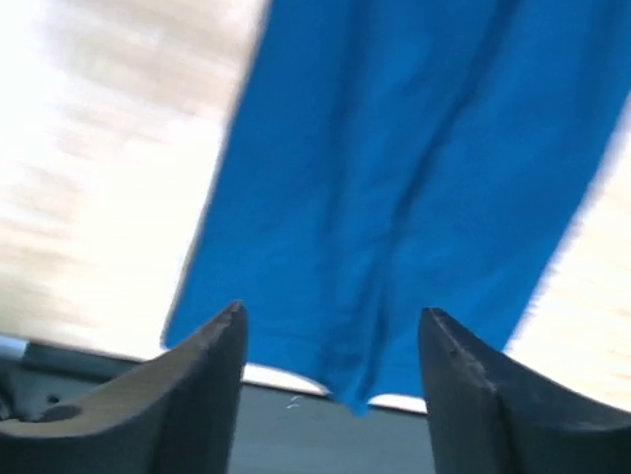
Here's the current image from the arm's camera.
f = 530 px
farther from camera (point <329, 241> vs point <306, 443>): Point <306, 443>.
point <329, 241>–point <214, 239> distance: 6 cm.
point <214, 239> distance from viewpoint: 28 cm.
